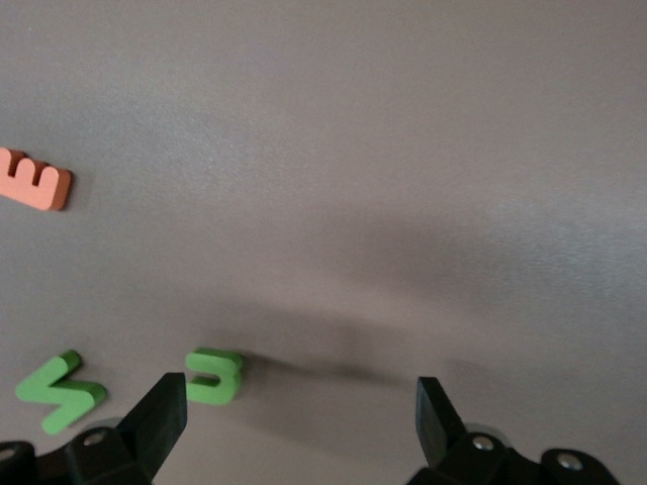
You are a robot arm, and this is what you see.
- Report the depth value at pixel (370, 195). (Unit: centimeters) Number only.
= 16.9
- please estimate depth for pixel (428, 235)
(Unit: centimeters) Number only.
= 16.9
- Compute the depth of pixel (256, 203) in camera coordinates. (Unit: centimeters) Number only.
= 17.4
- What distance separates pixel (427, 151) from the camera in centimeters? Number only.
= 16.5
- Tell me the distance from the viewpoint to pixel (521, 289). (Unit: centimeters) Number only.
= 16.9
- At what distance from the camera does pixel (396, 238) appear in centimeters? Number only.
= 17.1
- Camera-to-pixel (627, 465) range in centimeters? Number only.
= 17.5
